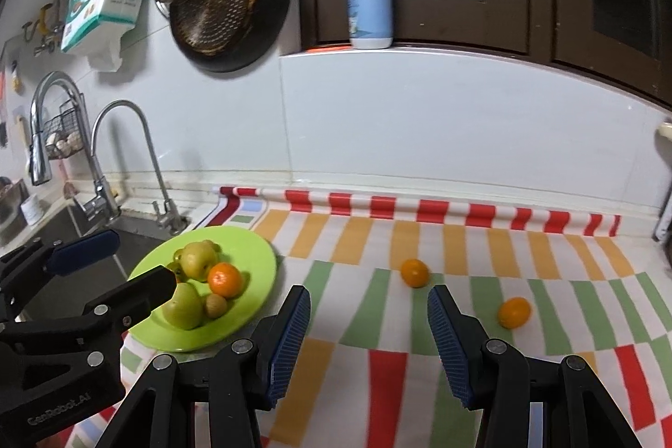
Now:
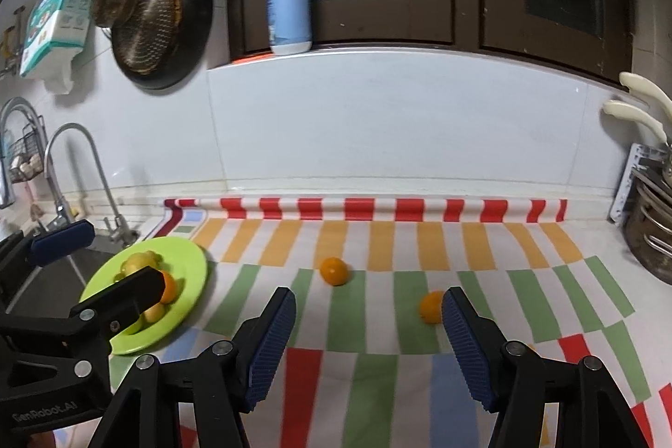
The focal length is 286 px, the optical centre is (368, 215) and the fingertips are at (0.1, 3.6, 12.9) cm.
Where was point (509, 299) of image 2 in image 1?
[573, 308]
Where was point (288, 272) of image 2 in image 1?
[364, 271]
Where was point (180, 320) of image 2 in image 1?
[248, 317]
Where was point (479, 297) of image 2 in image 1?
[548, 305]
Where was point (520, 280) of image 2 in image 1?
[581, 291]
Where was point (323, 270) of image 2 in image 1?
[404, 272]
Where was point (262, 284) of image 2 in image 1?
[336, 283]
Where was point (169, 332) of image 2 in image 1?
[233, 329]
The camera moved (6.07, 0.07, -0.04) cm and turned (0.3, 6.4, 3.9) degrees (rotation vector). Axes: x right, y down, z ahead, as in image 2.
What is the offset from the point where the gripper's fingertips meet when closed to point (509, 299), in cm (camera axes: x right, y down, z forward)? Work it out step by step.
Match in image 1: (573, 308)
Lens distortion: too large to triangulate
Depth: about 29.2 cm
Right of the camera: about 16.4 cm
Down from the camera: about 9.7 cm
From the fingertips = (right, down, depth) - fingertips = (16.4, 9.7, 29.2) - (0.1, 3.6, 12.9) = (16.3, 6.1, 16.3) cm
Is that point where the fingertips would close? no
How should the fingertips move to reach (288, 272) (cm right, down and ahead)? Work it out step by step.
Match in image 1: (364, 271)
Lens distortion: too large to triangulate
Depth: about 34.0 cm
Right of the camera: about -9.9 cm
Down from the camera: about 7.1 cm
From the fingertips = (right, down, depth) - fingertips = (-9.9, 7.1, 34.0) - (0.1, 3.6, 12.9) = (-10.0, 3.5, 21.1) cm
Is that point where the fingertips would close? no
